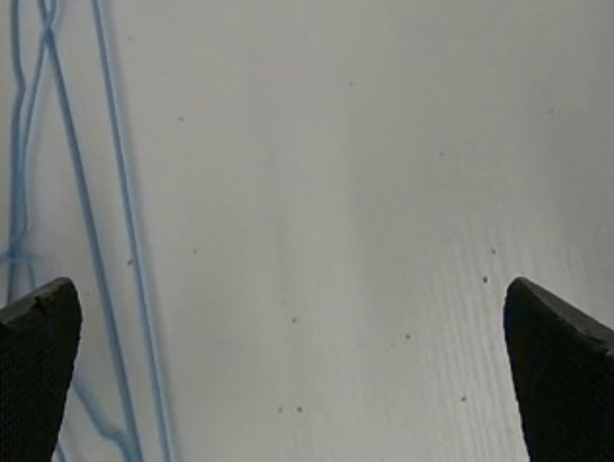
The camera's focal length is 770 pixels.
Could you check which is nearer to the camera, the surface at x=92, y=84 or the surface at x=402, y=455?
The surface at x=402, y=455
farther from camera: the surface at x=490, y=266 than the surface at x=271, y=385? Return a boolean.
False
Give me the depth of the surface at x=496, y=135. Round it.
Around 0.26 m
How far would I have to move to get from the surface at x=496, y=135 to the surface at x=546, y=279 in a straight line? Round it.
Around 0.05 m
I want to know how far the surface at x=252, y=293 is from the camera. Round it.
Around 0.35 m
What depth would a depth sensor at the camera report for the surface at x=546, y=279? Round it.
Around 0.25 m
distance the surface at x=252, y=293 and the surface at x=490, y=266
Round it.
Around 0.12 m
